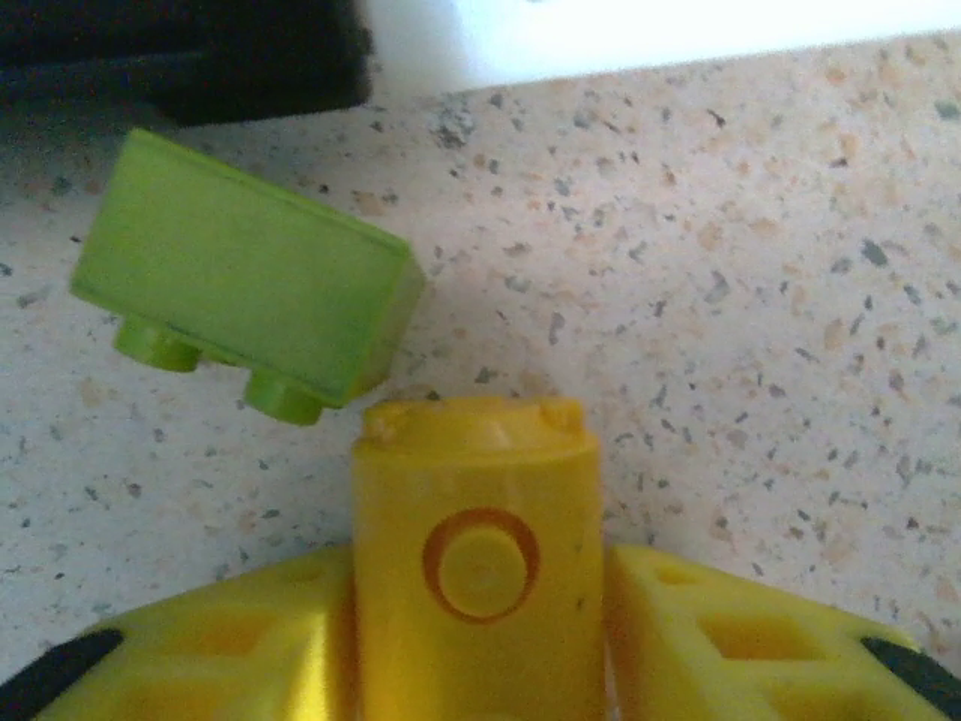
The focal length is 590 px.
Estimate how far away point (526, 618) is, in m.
0.067
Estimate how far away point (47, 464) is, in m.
0.092
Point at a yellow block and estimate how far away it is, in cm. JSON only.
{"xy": [478, 556], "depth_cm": 6.5}
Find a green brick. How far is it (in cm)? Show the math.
Pixel: (248, 293)
Edges: (213, 360), (284, 189)
Size in the image = sqrt((284 - 213)^2 + (360 - 189)^2) = 185 px
Actual size: about 1.9 cm
Depth = focal length * actual size / size in the image = 590 * 1.9 / 185 = 6.1 cm
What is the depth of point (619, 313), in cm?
9.4
